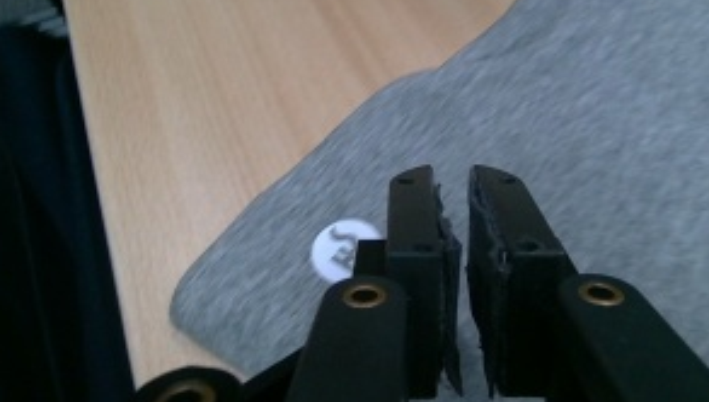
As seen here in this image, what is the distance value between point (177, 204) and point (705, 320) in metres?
0.140

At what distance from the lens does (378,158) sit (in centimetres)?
15.3

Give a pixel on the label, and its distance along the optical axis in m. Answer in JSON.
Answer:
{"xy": [332, 248], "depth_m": 0.141}

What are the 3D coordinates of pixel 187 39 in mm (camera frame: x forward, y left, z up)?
(186, 57, 56)

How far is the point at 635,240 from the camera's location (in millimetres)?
130

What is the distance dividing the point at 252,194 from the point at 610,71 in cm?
11.4

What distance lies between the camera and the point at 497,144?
0.149 m

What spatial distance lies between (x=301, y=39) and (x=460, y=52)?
2.14 inches

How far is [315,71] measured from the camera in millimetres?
172

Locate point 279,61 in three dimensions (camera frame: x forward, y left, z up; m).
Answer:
(0.176, 0.024, 0.046)

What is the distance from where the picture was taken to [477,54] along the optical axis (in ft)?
0.545

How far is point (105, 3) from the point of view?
20.1cm

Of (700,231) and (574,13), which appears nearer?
(700,231)

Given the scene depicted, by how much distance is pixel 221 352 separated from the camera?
0.132 meters

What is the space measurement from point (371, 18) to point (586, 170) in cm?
9.0

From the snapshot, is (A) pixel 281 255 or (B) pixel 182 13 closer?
(A) pixel 281 255

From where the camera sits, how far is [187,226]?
15.0cm

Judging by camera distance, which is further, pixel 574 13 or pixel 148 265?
pixel 574 13
